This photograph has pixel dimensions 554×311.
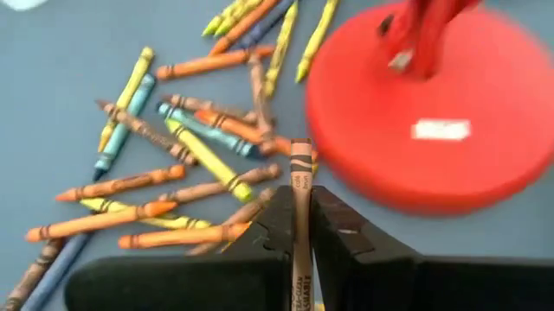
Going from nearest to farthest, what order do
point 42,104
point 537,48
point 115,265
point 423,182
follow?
point 115,265, point 423,182, point 537,48, point 42,104

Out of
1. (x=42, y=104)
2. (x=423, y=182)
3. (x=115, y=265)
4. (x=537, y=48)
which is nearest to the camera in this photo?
(x=115, y=265)

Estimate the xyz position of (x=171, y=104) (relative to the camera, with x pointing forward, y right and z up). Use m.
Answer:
(0.209, -0.079, 0.039)

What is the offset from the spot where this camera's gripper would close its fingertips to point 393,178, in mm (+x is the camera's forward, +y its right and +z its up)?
(39, 50, 6)

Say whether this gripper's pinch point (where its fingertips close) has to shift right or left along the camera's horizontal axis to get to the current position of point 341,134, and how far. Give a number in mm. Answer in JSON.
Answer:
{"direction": "right", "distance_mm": 26}

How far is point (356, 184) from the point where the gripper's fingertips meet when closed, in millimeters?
67

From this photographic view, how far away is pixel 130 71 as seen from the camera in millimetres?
229

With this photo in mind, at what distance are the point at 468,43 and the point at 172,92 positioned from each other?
0.673 feet

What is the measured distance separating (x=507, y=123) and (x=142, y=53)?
25.4 cm

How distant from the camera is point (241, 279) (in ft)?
0.11

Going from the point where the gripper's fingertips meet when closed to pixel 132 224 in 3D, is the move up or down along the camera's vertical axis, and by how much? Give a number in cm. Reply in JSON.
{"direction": "down", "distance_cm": 2.6}

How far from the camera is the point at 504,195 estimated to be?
14.6 cm

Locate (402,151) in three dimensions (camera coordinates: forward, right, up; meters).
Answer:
(0.152, 0.068, 0.002)

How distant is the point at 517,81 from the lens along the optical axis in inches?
6.27

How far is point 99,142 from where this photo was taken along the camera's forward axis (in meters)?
0.20

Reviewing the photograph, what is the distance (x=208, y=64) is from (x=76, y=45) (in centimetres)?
13.3

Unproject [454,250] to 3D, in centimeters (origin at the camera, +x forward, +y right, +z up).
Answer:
(15.6, 9.8, -5.3)

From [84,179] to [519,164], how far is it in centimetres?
26.6

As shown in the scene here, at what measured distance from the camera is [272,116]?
195 millimetres

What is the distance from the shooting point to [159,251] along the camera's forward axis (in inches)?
6.77

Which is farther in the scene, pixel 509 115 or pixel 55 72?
pixel 55 72

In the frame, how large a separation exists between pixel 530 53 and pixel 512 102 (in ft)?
0.13

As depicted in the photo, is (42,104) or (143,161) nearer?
(143,161)

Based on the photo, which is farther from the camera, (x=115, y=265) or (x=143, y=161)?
(x=143, y=161)

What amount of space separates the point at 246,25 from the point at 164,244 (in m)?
0.18

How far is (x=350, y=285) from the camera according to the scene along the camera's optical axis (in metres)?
0.06

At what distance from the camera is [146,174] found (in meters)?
0.19
